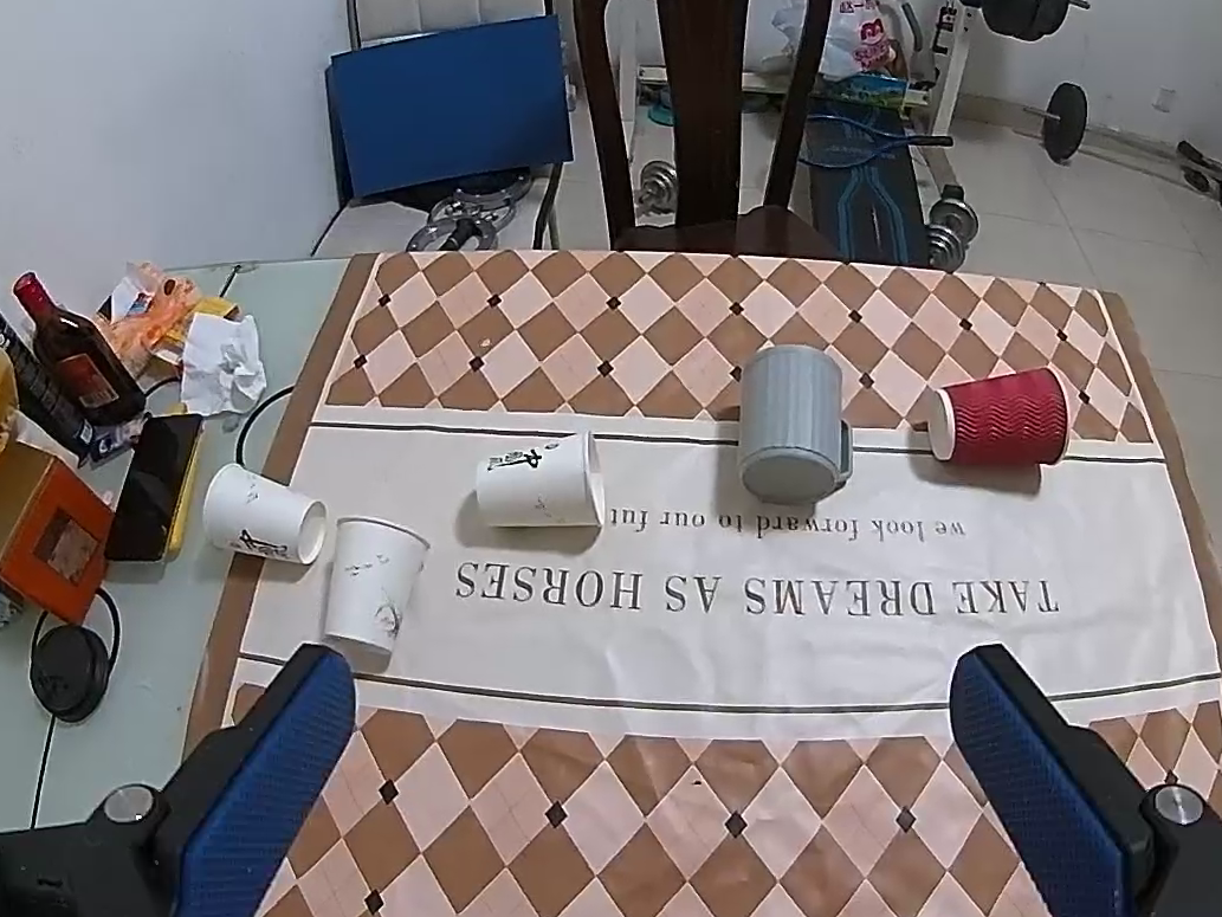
Moving sideways at a steady speed, the red paper cup at (1000, 421) would exit the picture slowest by heading which way, right or left?
left
If the arm must grab whichever item is horizontally nearer the left edge of the image, which does it take, the red paper cup at (1000, 421) or the grey mug?
the grey mug
Using column numbers that increase to the right, is the column of the grey mug the smaller number compared with the white paper cup at (251, 512)?
no
